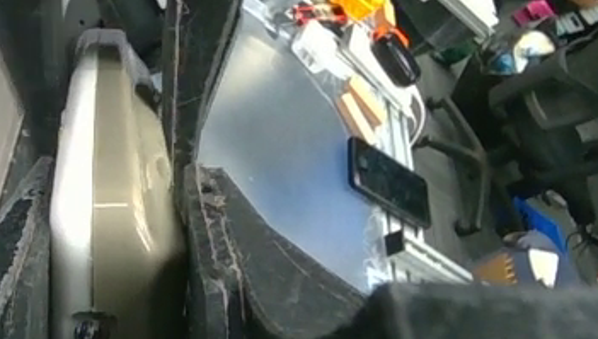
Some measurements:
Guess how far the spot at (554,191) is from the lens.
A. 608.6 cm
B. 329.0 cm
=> B
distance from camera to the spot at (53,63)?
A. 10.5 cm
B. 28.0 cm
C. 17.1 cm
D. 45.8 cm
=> C
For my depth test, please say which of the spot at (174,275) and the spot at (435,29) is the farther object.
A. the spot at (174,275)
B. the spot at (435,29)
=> B
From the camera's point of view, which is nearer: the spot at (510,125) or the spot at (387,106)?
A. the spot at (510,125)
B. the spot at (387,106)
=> B
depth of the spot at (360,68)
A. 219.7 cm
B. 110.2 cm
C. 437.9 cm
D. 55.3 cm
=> B
